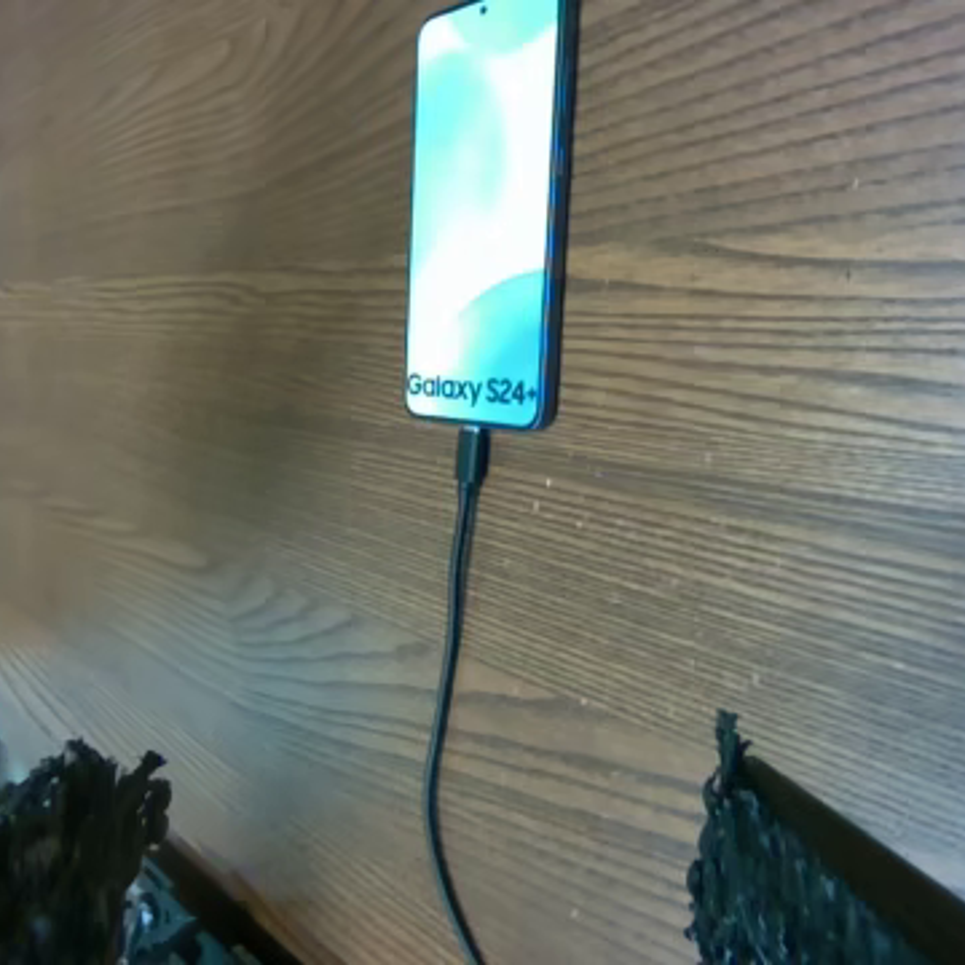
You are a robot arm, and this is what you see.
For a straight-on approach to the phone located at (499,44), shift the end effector 24 millimetres right and 84 millimetres up.
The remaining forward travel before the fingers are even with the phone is 280 millimetres.
